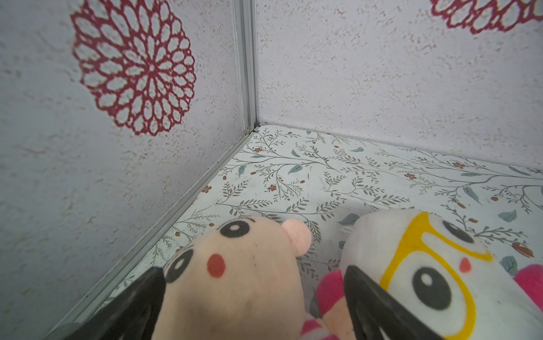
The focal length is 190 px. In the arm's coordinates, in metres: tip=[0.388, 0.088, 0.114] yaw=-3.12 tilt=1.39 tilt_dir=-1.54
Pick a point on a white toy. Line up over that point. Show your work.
White toy: pixel (426, 280)
Going straight down, the gripper lands at: (261, 292)
Error right in the picture ≈ 0.099 m
Error up in the picture ≈ 0.007 m
Picture right, in the arm's axes = (cos(yaw), sin(yaw)) = (cos(-3.12), sin(-3.12)) = (-1.000, -0.022)
Picture up, in the arm's axes = (-sin(yaw), cos(yaw)) = (0.022, -1.000)
Move = error right × picture right + error up × picture up = 0.099 × (-1.000, -0.022) + 0.007 × (0.022, -1.000) = (-0.099, -0.009) m
Target = tip + move = (0.388, 0.088) + (-0.099, -0.009) = (0.289, 0.079) m
Length of the move = √((-0.099)² + (-0.009)²) = 0.099 m
Already lined up (within 0.02 m)? 0.099 ≥ 0.02, so no
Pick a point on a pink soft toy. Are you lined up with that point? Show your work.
Pink soft toy: pixel (235, 300)
Going straight down, the gripper lands at: (261, 292)
Error right in the picture ≈ -0.014 m
Error up in the picture ≈ -0.004 m
Picture right, in the arm's axes = (cos(yaw), sin(yaw)) = (cos(-3.12), sin(-3.12)) = (-1.000, -0.022)
Picture up, in the arm's axes = (-sin(yaw), cos(yaw)) = (0.022, -1.000)
Move = error right × picture right + error up × picture up = -0.014 × (-1.000, -0.022) + (-0.004) × (0.022, -1.000) = (0.014, 0.004) m
Target = tip + move = (0.388, 0.088) + (0.014, 0.004) = (0.402, 0.092) m
Length of the move = √(0.014² + 0.004²) = 0.015 m
Lined up (within 0.02 m)? 0.015 < 0.02, so yes
